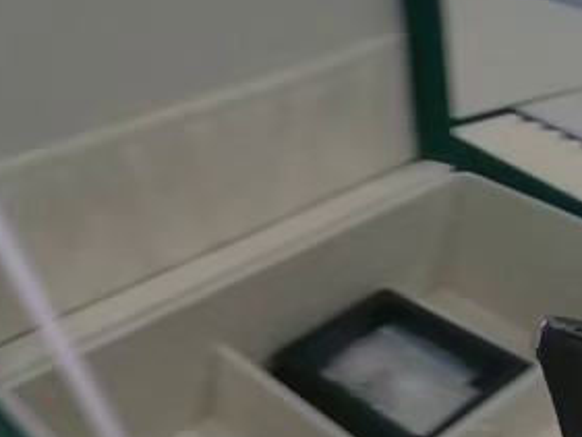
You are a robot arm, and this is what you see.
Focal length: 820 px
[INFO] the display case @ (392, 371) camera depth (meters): 0.31
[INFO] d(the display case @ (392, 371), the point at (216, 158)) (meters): 0.10
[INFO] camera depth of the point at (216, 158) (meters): 0.30
